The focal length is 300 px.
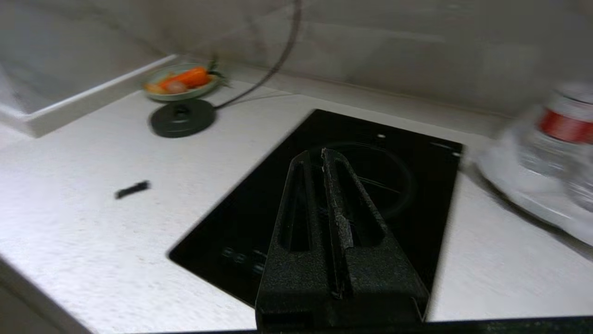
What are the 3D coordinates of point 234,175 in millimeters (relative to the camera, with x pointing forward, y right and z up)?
(494, -102, -12)

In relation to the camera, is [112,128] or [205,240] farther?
[112,128]

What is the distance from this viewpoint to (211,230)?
40.4cm

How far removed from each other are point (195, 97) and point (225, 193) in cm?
33.6

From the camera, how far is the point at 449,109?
1.979ft

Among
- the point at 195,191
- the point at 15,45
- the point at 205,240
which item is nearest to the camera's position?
the point at 205,240

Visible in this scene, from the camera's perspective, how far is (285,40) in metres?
0.66

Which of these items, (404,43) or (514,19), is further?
(404,43)

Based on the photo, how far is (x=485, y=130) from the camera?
567 millimetres

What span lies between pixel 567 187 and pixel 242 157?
483 mm

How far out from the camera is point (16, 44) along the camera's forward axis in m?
0.54

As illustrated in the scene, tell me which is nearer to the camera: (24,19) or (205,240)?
(205,240)

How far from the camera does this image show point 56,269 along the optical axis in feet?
1.21

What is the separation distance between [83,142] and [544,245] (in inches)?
30.53

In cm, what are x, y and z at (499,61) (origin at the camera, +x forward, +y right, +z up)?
(51.7, 35.4, 18.6)

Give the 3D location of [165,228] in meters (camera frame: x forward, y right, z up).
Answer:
(0.413, -0.181, -0.083)

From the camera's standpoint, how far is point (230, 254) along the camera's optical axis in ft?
1.23

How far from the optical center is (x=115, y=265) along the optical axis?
1.218ft

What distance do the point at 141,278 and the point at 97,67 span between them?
542 millimetres

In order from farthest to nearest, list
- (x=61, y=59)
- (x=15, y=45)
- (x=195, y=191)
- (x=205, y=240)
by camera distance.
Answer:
(x=61, y=59) > (x=15, y=45) > (x=195, y=191) > (x=205, y=240)

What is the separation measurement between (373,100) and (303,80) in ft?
0.56

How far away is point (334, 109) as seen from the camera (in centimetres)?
64.9

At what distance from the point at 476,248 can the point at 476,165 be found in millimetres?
176
